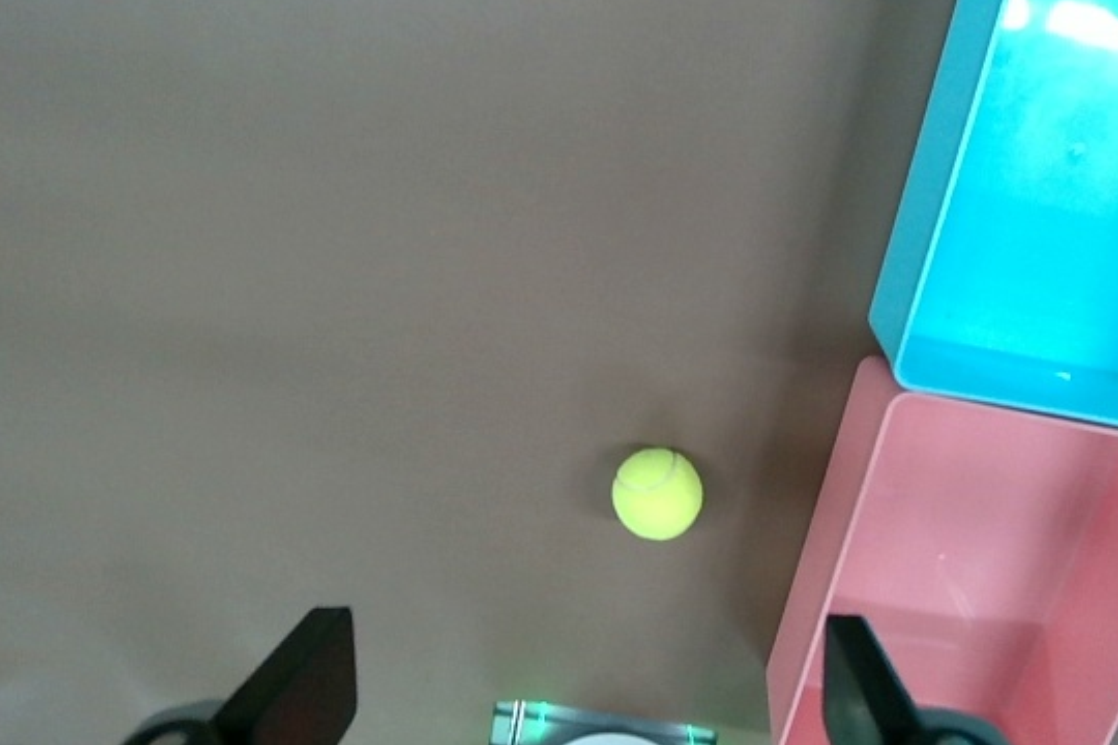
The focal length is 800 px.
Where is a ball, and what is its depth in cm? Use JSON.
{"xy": [655, 489], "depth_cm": 56.8}
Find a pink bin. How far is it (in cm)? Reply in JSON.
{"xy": [1013, 551], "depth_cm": 65.0}
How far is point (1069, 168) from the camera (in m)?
0.556
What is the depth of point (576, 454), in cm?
62.3
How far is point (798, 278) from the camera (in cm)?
58.0
